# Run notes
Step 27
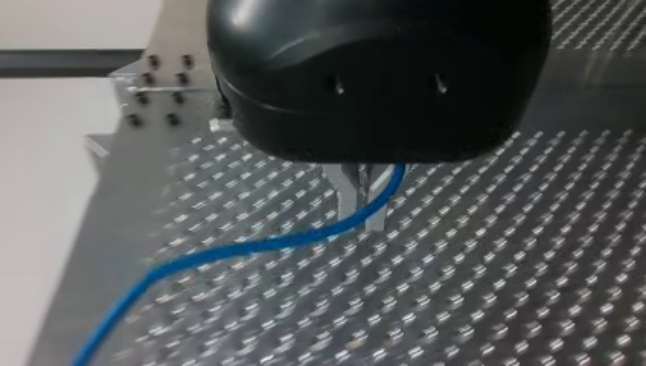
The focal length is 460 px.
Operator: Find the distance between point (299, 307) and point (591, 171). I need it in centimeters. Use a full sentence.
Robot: Measured point to point, point (299, 307) and point (591, 171) are 25.2cm apart.
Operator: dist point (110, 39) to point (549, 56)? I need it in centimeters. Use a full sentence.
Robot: The real-world distance between point (110, 39) and point (549, 56) is approximately 48.3cm.
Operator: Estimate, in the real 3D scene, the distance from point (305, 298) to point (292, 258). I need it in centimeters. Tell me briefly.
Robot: Straight-line distance, point (305, 298) to point (292, 258): 3.0cm.
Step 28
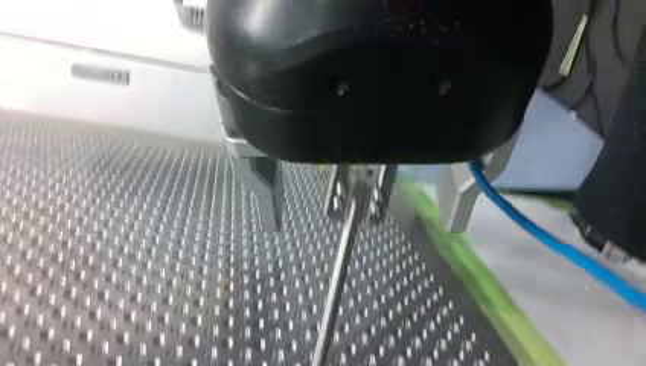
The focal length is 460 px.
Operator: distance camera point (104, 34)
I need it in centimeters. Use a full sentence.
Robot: Measured from the camera, point (104, 34) is 100.6cm away.
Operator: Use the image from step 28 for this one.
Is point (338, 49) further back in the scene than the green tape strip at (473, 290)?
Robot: No
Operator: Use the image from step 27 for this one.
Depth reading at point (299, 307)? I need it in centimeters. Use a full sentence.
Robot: Measured from the camera, point (299, 307) is 26.8cm away.
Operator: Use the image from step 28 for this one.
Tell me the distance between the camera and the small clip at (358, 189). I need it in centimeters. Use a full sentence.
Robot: The distance from the camera to the small clip at (358, 189) comes out to 22.6cm.
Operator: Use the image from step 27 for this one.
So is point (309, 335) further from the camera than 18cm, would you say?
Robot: Yes
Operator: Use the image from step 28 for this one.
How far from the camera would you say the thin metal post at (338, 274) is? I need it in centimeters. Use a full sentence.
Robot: Relative to the camera, the thin metal post at (338, 274) sits at a depth of 24.3cm.
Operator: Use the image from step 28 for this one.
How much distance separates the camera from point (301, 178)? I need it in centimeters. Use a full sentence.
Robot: The distance from the camera to point (301, 178) is 60.3cm.
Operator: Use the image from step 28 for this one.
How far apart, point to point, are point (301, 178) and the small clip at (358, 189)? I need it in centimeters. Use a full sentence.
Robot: Measured point to point, point (301, 178) and the small clip at (358, 189) are 38.1cm apart.
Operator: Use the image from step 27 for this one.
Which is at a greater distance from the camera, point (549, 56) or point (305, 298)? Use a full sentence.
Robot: Between point (549, 56) and point (305, 298), the more distant from the lens is point (549, 56).
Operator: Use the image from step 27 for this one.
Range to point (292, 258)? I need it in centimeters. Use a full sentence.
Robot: The picture puts point (292, 258) at a depth of 29.1cm.
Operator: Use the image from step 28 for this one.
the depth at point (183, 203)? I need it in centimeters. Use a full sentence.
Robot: Point (183, 203) has a depth from the camera of 45.7cm.
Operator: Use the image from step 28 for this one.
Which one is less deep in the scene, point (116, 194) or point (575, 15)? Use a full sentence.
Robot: Between point (116, 194) and point (575, 15), the one closer to the camera is point (116, 194).
